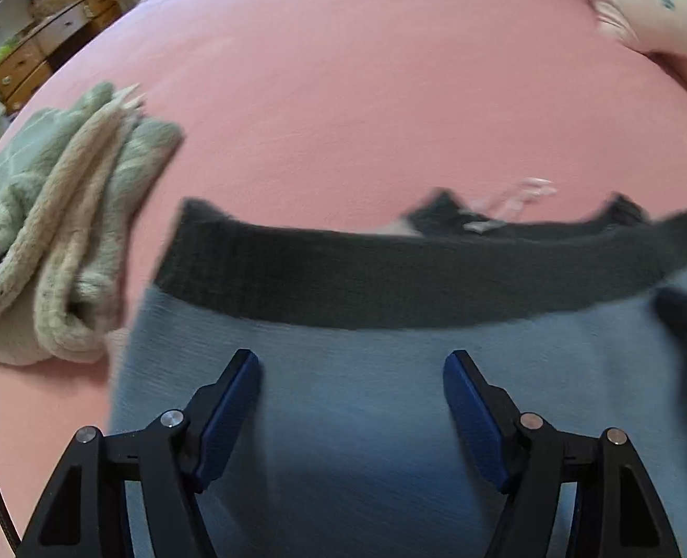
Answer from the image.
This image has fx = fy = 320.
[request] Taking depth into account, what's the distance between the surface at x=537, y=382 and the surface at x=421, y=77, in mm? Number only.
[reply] 228
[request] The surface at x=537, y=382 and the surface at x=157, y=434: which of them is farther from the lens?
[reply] surface at x=537, y=382
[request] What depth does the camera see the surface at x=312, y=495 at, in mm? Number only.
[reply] 95
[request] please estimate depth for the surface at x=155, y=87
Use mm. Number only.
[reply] 243
